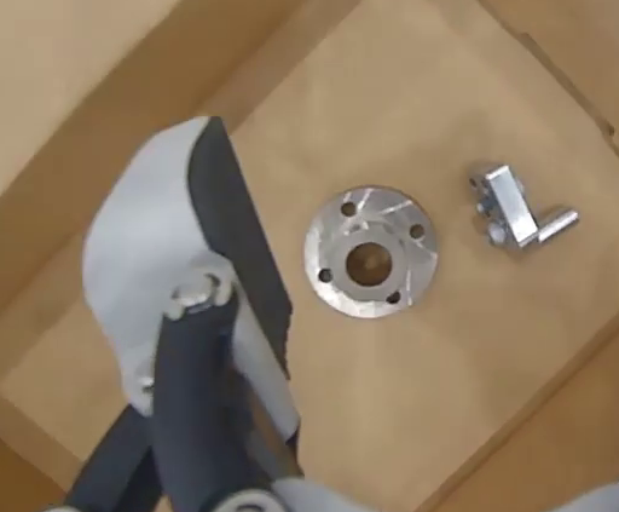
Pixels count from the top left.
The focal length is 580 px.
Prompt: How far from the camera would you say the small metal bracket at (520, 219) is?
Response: The depth is 23 centimetres.

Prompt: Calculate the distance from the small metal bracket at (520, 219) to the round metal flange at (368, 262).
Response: About 7 centimetres, straight-line.

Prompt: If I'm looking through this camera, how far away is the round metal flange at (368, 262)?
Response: The round metal flange at (368, 262) sits about 26 centimetres away.

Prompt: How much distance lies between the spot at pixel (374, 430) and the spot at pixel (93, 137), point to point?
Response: Around 17 centimetres, point to point.

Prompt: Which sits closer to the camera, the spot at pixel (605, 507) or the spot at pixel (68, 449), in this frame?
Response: The spot at pixel (605, 507) sits closer.

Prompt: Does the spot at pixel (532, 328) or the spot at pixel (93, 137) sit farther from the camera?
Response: I think the spot at pixel (532, 328).

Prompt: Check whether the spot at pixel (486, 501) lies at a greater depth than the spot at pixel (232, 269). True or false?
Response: true

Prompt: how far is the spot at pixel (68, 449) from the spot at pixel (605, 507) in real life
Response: I get 27 centimetres.

